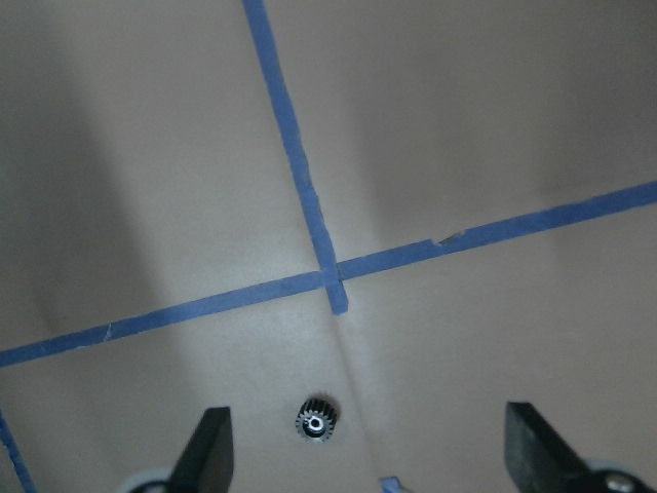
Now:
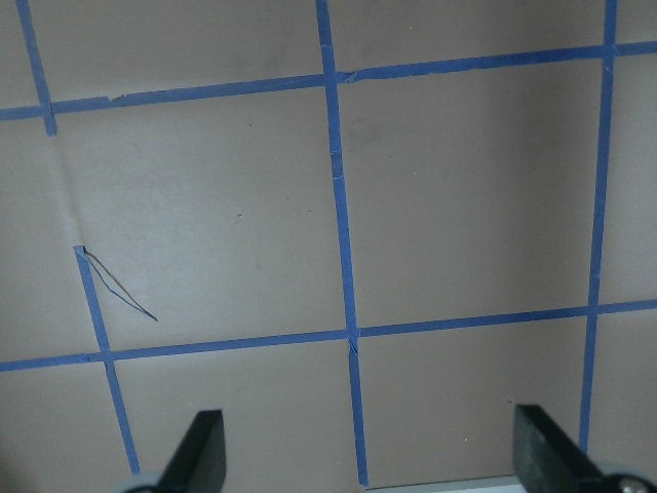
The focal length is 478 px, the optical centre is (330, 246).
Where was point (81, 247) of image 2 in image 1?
[394, 479]
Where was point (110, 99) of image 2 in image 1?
[435, 242]
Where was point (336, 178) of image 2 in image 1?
out of view
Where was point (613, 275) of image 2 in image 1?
out of view
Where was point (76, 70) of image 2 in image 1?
[377, 205]
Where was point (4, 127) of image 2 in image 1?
[265, 311]
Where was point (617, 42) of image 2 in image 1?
out of view
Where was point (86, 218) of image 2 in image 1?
[401, 435]
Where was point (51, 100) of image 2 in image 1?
[338, 260]
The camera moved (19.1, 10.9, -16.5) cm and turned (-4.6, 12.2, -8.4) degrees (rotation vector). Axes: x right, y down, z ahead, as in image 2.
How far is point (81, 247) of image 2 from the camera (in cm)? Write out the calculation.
Same point in image 1: (394, 479)
Lens distortion: small
Corrected for the turn = (394, 479) rotated by (4.6, -12.2, 8.4) degrees = (261, 433)
Parallax in y = 433 - 247 = 186 px
Pixels from centre = 433 - 246 = 187 px
Depth = (focal length * move down - pixels from centre * move ahead) / parallax = (478 * 10.9 - 187 * (-16.5)) / 186 = (5210.2 - (-3085.5)) / 186 = 8295.7 / 186 = 44.6 cm
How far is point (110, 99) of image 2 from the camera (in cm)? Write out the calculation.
Same point in image 1: (435, 242)
Lens distortion: small
Corrected for the turn = (435, 242) rotated by (4.6, -12.2, 8.4) degrees = (334, 212)
Parallax in x = 334 - 110 = 224 px
Pixels from centre = 334 - 330 = 4 px
Depth = (focal length * move right - pixels from centre * move ahead) / parallax = (478 * 19.1 - 4 * (-16.5)) / 224 = (9129.8 - (-66)) / 224 = 9195.8 / 224 = 41.1 cm
